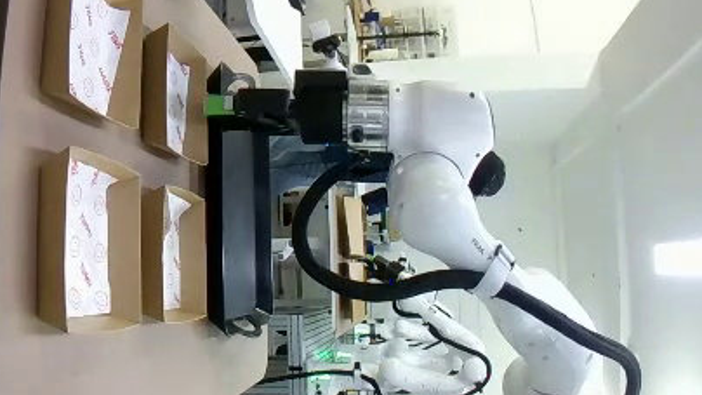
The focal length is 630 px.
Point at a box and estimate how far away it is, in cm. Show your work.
Position in the image: (124, 195)
Opposite edges: (90, 152), (90, 331)
Size in the image = 331 - 152 = 179 px
Real size ~ 15.7 cm
Distance from the camera = focal length * real size / size in the image = 630 * 15.7 / 179 = 55.3 cm
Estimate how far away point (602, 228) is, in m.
4.149
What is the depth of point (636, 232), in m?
3.562
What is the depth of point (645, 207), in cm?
340.4
